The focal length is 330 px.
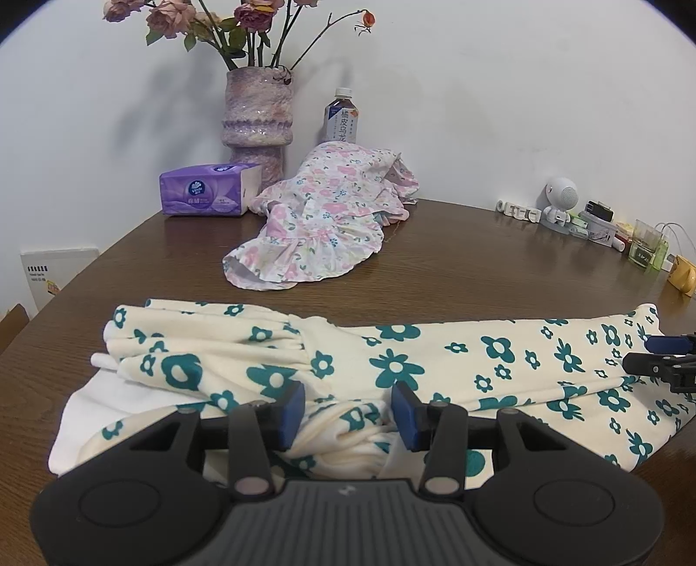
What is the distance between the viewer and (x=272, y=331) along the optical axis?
18.2cm

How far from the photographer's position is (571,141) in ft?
1.89

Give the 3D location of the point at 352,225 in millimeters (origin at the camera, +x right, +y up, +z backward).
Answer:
(3, 103, -361)

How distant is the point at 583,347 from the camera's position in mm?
228

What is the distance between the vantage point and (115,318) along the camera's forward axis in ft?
0.54

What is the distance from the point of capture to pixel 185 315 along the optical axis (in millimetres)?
174

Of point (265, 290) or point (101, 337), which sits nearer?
point (101, 337)

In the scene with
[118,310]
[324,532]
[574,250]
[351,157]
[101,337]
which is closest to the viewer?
[324,532]

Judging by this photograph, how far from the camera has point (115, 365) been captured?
6.14 inches

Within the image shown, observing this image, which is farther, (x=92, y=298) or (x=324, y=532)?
(x=92, y=298)

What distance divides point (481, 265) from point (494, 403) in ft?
0.83

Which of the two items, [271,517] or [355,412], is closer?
[271,517]

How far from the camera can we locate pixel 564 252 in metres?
0.49

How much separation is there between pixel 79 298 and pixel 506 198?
0.81m

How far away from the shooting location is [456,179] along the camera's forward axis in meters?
0.64

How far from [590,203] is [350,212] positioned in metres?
0.71

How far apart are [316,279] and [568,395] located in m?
0.23

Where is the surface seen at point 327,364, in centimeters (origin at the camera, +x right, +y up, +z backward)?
(-1.2, -2.7, -18.2)

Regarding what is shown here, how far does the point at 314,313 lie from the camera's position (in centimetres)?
25.2

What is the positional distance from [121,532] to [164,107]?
2.550 feet

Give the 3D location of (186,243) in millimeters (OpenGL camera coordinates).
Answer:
(-193, 86, -345)

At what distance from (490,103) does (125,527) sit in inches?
31.16

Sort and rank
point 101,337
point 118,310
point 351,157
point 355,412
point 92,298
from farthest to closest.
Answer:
point 351,157
point 92,298
point 101,337
point 118,310
point 355,412
